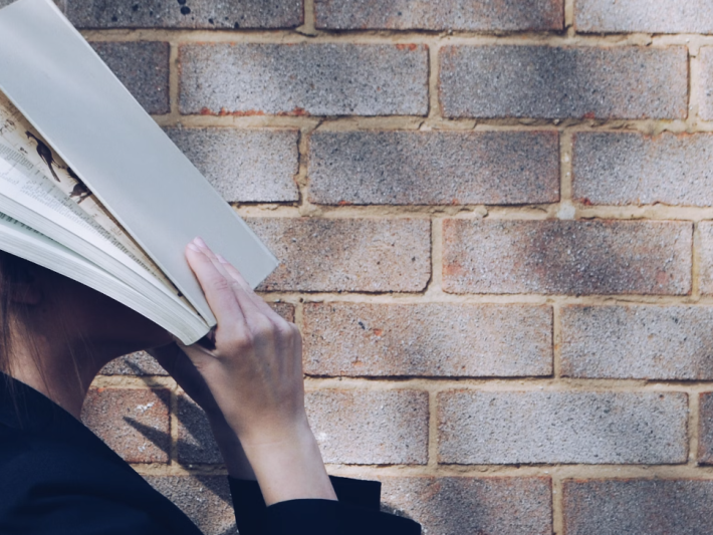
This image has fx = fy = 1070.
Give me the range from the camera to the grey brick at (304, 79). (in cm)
91.7 cm or so.
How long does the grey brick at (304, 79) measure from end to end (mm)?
Roughly 213 mm.
